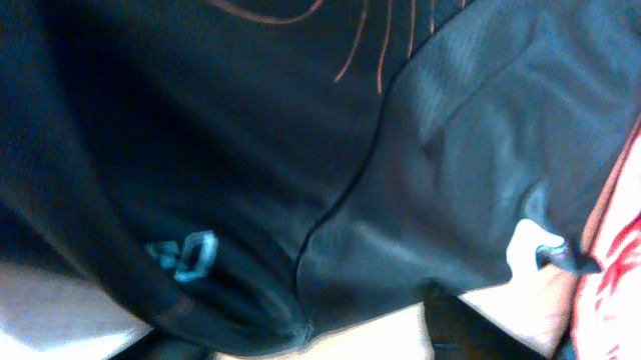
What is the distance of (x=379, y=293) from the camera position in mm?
138

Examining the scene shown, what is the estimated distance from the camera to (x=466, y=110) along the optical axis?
125mm

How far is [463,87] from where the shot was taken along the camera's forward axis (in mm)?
118

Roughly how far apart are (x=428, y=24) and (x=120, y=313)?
11.7cm

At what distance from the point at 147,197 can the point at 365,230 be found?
72 millimetres

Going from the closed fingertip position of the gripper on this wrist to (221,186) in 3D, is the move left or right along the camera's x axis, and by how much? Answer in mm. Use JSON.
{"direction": "left", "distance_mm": 25}

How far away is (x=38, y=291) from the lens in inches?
2.77

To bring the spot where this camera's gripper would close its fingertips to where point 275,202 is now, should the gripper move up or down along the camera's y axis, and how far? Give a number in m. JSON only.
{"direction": "up", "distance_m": 0.027}

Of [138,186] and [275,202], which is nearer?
[138,186]

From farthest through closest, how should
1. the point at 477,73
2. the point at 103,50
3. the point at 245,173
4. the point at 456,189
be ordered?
1. the point at 456,189
2. the point at 477,73
3. the point at 245,173
4. the point at 103,50

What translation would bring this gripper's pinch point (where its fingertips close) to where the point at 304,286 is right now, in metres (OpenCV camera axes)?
(-0.005, 0.003, 0.018)

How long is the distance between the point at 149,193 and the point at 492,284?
0.663 ft

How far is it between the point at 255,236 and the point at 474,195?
0.347 ft

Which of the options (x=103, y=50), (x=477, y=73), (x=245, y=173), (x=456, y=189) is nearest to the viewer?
(x=103, y=50)

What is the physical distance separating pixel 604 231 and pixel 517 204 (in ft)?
0.576

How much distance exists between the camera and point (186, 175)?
7.9 cm

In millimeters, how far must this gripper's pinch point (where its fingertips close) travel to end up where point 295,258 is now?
16

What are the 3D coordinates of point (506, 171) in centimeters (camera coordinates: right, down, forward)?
(8.9, -0.5, 15.7)

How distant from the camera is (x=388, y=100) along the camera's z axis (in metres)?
0.101

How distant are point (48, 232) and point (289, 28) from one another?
0.219 feet

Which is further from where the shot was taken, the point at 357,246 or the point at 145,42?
the point at 357,246

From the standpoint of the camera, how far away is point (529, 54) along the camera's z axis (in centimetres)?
13.2

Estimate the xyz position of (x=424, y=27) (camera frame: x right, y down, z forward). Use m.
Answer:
(0.030, -0.046, 0.097)

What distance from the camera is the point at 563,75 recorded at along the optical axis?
0.153 metres

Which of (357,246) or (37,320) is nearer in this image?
(37,320)

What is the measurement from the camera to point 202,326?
2.92 inches

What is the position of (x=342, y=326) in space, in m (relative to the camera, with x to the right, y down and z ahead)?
(0.008, 0.061, 0.136)
